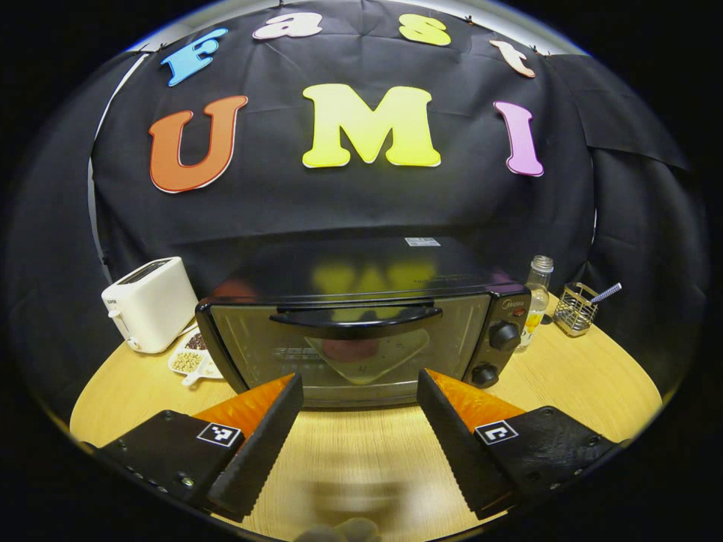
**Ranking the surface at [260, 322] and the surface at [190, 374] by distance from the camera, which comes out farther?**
surface at [190, 374]

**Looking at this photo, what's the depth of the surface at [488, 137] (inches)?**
19.4

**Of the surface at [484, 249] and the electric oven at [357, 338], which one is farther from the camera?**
surface at [484, 249]

